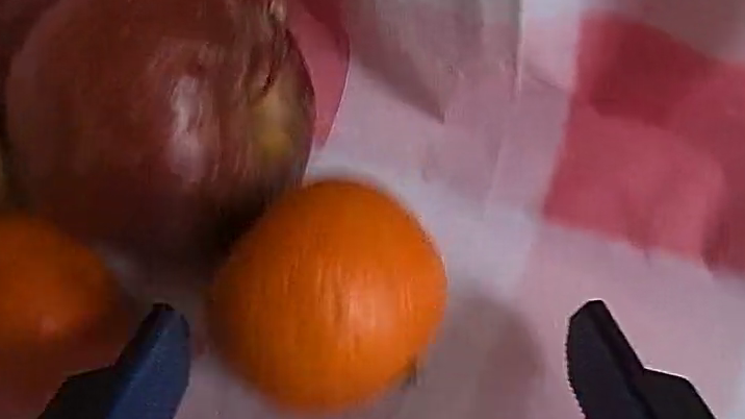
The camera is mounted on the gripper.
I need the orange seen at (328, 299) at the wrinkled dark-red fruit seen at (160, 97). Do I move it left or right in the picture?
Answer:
left
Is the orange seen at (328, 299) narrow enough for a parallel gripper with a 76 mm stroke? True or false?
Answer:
true
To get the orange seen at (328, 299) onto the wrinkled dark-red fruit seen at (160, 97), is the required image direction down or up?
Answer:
up
